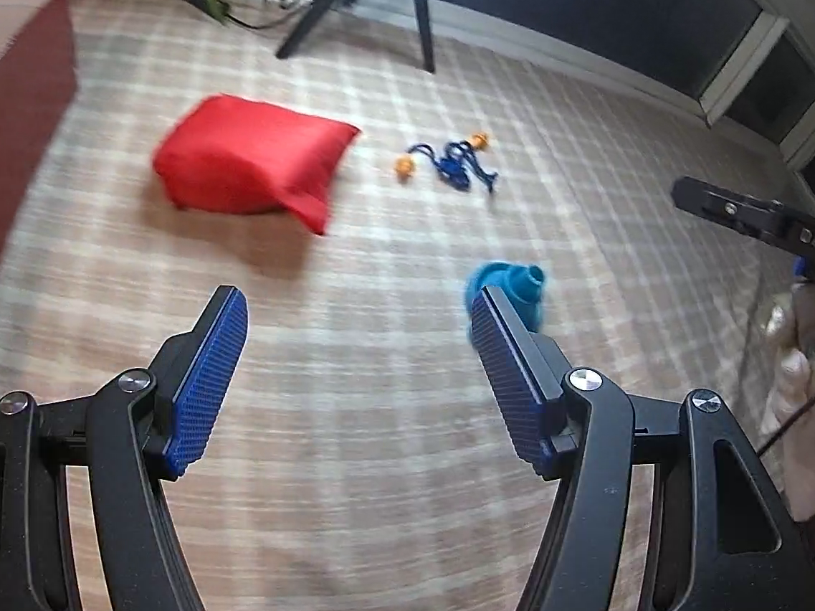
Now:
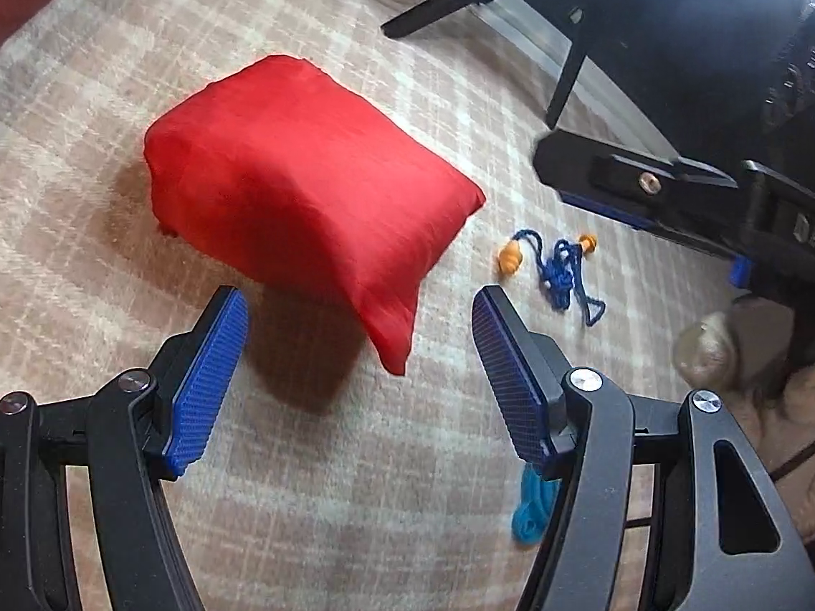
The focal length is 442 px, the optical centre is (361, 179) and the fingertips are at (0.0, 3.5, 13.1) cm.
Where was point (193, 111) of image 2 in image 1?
[171, 143]
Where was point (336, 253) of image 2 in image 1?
[278, 188]
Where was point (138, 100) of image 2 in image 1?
[139, 151]
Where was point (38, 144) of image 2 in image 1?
[92, 191]
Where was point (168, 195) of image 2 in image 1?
[174, 190]
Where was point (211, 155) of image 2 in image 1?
[190, 162]
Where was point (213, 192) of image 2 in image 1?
[199, 180]
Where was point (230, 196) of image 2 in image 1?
[209, 179]
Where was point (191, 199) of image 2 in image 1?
[187, 187]
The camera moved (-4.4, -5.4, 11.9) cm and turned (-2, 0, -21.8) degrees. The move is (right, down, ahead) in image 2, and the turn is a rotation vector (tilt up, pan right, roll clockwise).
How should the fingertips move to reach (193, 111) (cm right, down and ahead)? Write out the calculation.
Same point in image 1: (171, 143)
Lens distortion: too large to triangulate
Estimated depth ≈ 14.0 cm
Right of the camera ≈ -5.7 cm
Down from the camera ≈ -2.3 cm
Offset = (right, down, depth) − fingertips = (-5.7, -2.3, 14.0) − (0.0, 3.5, 13.1) = (-5.7, -5.8, 0.9) cm
Would closing now pinch that exact spot? no
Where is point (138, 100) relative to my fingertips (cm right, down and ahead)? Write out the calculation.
Same point in image 1: (139, 151)
Lens distortion: too large to triangulate
Estimated depth ≈ 16.8 cm
Right of the camera ≈ -9.4 cm
Down from the camera ≈ -3.3 cm
Offset = (right, down, depth) − fingertips = (-9.4, -3.3, 16.8) − (0.0, 3.5, 13.1) = (-9.4, -6.8, 3.7) cm
Would closing now pinch that exact spot? no
